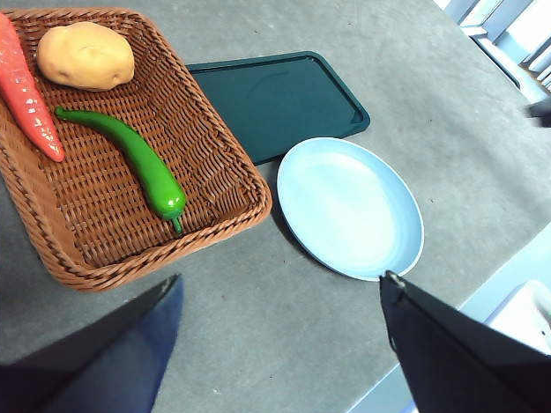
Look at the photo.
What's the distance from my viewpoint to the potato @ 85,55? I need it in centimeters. 39.7 centimeters
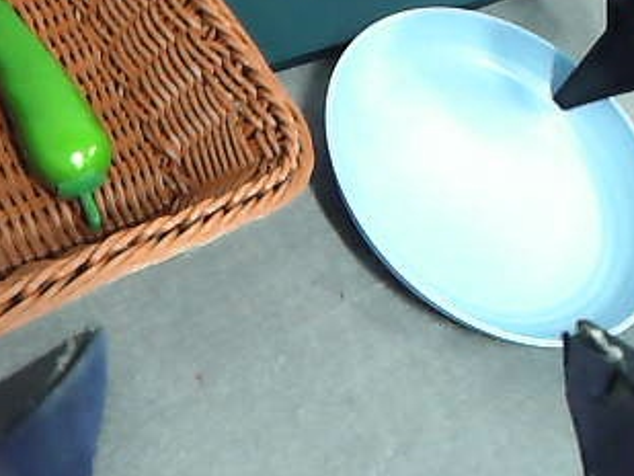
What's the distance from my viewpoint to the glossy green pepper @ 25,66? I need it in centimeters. 37.2 centimeters
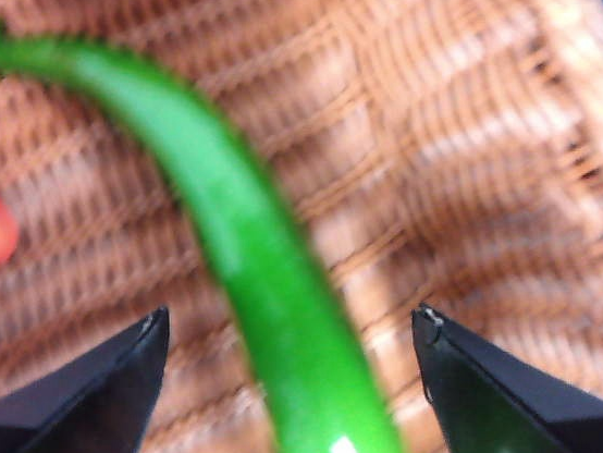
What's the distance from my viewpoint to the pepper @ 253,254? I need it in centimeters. 12.0 centimeters
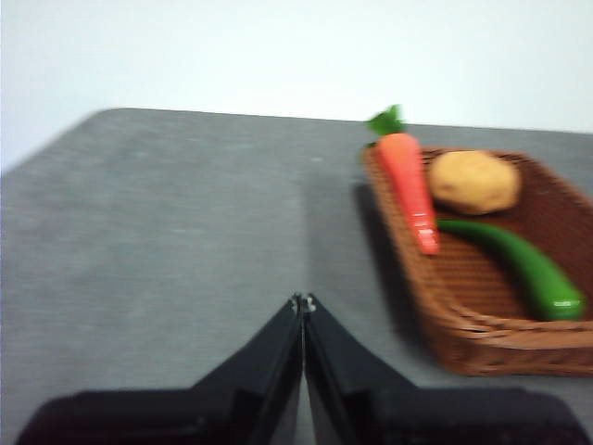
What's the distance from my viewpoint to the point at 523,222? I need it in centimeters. 42.6 centimeters
